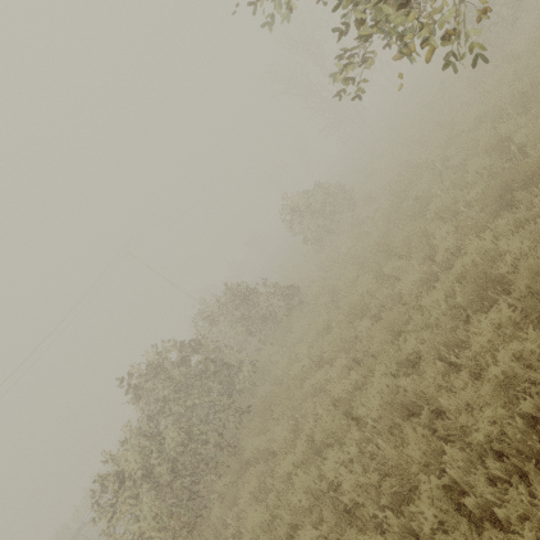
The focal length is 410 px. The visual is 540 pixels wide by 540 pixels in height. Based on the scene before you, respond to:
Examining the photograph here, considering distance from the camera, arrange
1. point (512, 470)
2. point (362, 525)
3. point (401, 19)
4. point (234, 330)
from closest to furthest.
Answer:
point (401, 19), point (512, 470), point (362, 525), point (234, 330)

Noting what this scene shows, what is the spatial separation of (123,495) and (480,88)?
48.5 feet

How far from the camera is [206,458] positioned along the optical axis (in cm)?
1102

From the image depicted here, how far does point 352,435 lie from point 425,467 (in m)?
1.77

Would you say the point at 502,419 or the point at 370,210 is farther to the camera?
the point at 370,210

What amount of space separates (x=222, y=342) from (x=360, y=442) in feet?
39.0

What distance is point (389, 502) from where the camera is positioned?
488cm

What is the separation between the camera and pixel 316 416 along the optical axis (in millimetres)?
7759

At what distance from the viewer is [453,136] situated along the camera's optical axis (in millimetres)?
12469

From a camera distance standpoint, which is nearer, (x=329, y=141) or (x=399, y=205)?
(x=399, y=205)

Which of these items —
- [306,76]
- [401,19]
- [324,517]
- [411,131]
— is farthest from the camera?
[306,76]

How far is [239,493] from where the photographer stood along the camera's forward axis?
740 centimetres

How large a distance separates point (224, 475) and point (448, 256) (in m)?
6.94

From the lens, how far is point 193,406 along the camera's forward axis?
1140 centimetres

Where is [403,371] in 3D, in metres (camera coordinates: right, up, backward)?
(2.12, -1.65, -6.65)

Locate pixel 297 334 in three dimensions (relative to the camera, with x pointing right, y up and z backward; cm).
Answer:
(74, -188, -1172)

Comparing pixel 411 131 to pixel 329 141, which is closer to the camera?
pixel 411 131

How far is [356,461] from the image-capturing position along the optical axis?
18.4ft

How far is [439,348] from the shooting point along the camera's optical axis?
231 inches

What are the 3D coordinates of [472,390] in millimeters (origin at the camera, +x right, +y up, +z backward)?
(2292, -1394, -4769)

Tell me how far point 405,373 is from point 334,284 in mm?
5574

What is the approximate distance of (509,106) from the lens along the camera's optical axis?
30.9 feet

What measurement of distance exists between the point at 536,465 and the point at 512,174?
454 cm
